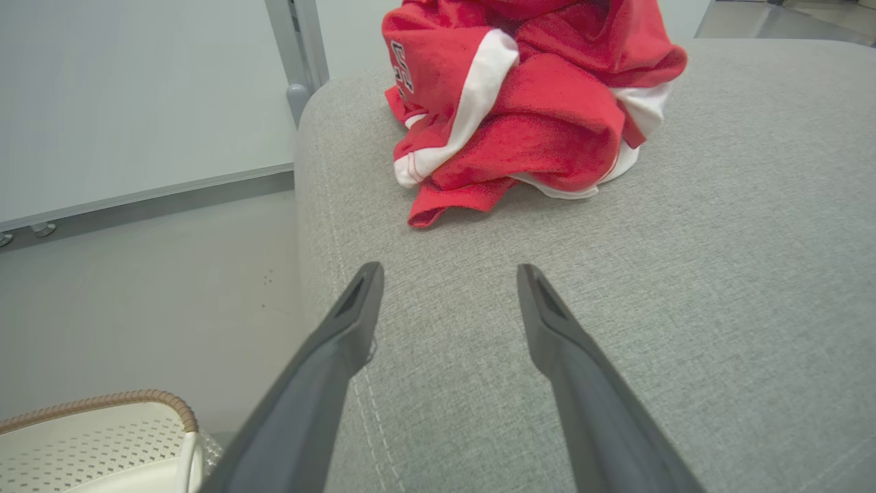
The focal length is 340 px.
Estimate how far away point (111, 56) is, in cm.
50.0
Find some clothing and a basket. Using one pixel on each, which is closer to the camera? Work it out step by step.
Clothing: pixel (541, 103), depth ≈ 16.4 cm
Basket: pixel (103, 400), depth ≈ 31.2 cm
Depths: 16.4 < 31.2
Closer to the camera: clothing
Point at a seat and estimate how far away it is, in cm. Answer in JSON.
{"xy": [684, 274], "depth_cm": 17.1}
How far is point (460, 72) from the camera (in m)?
0.168
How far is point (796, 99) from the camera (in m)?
0.309
